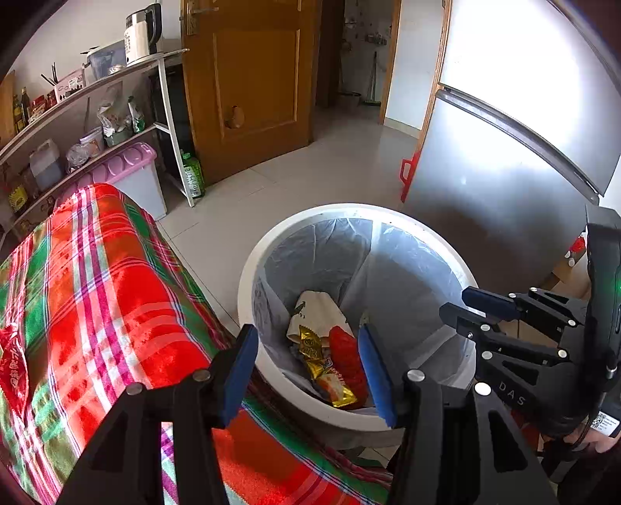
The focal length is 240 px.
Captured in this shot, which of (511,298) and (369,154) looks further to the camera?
(369,154)

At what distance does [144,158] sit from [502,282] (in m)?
1.302

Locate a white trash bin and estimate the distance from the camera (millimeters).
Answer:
(271, 237), 236 millimeters

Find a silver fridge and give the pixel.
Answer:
(512, 155)

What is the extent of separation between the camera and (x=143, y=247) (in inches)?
7.58

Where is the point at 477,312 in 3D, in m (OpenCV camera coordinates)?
(0.162, 0.043, 0.182)

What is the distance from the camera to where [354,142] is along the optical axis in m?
1.595

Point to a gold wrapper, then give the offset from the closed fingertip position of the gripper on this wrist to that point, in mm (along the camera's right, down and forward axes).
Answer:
[321,368], offset (17, 80, 123)

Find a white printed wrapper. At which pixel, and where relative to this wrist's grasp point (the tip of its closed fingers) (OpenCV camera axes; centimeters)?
(316, 310), offset (1.4, 2.5, 19.6)

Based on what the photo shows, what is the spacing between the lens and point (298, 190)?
1.124m

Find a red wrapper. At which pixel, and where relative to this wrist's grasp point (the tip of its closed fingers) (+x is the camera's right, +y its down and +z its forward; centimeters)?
(347, 357), offset (4.5, 6.6, 12.3)

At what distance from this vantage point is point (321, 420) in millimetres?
135

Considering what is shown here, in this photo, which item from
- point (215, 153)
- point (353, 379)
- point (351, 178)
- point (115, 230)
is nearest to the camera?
point (115, 230)

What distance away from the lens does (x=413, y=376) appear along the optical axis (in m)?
0.071

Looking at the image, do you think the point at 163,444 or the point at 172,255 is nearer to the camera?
the point at 163,444

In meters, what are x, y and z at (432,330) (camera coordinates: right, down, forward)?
(0.155, 0.078, 0.260)

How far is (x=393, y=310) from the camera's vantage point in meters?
0.323

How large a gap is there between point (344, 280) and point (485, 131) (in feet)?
1.505

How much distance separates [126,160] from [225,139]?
0.499 metres

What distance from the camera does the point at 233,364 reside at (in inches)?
3.22

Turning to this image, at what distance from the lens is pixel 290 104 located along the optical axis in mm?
1141

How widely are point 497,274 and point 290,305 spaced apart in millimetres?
573

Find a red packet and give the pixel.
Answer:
[14, 368]
